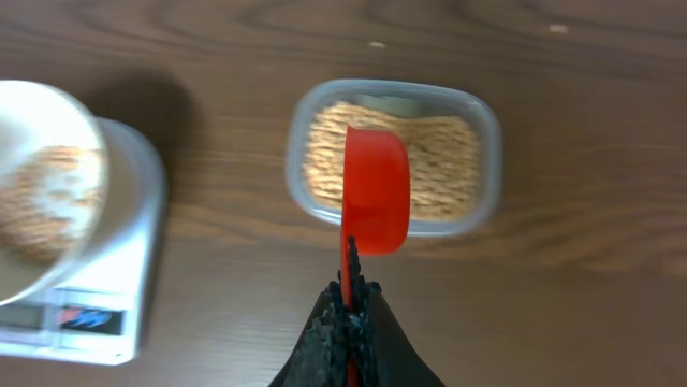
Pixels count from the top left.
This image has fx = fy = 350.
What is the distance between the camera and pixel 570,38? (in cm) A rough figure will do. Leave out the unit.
36

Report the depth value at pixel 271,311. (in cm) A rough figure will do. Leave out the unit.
32

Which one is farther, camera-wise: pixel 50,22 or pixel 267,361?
pixel 50,22

